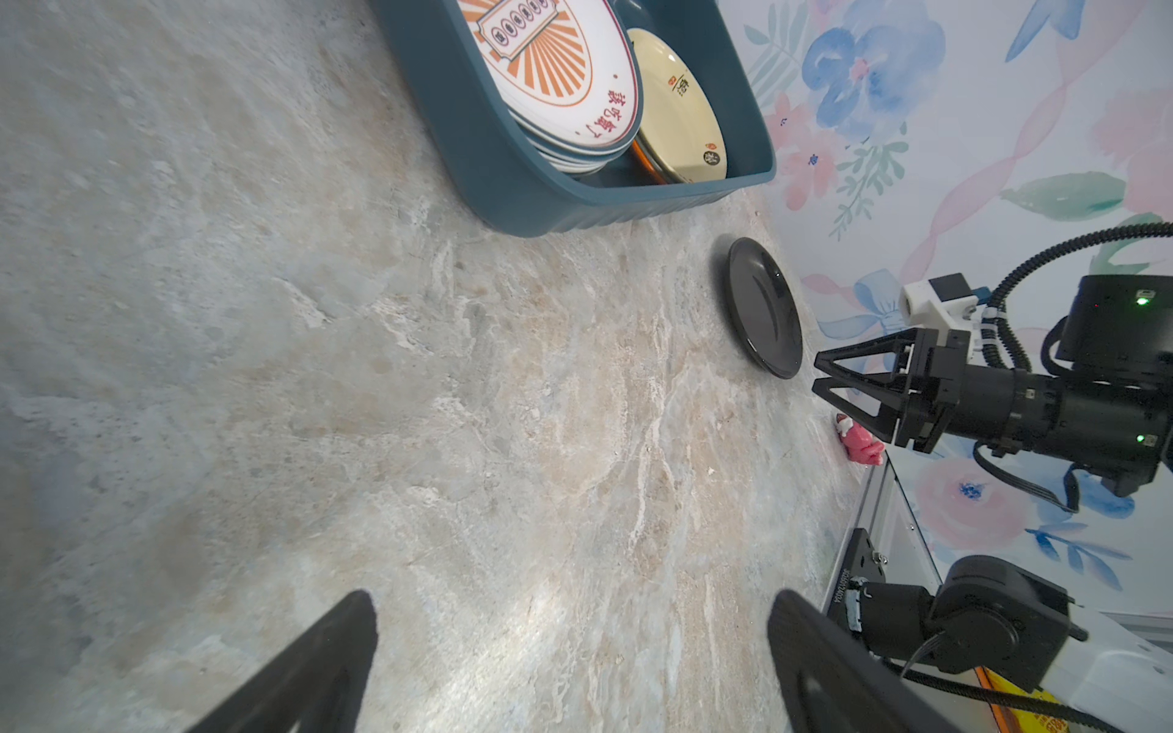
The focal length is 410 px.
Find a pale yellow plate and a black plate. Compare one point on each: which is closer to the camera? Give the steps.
Pale yellow plate: pixel (678, 131), depth ~ 40.6 cm
Black plate: pixel (763, 311), depth ~ 45.1 cm
Comparison: 40.6 < 45.1
Answer: pale yellow plate
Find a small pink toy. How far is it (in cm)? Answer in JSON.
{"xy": [865, 449], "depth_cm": 50.9}
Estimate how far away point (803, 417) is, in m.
0.47
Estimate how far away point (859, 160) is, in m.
0.54
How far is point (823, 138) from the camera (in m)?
0.56
